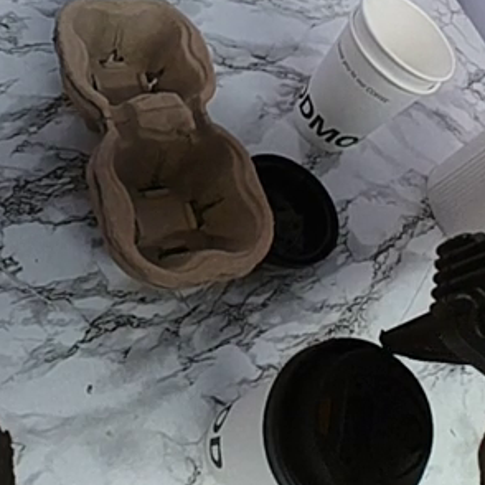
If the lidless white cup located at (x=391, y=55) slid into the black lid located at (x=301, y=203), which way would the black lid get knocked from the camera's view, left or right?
left
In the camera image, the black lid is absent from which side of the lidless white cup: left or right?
right
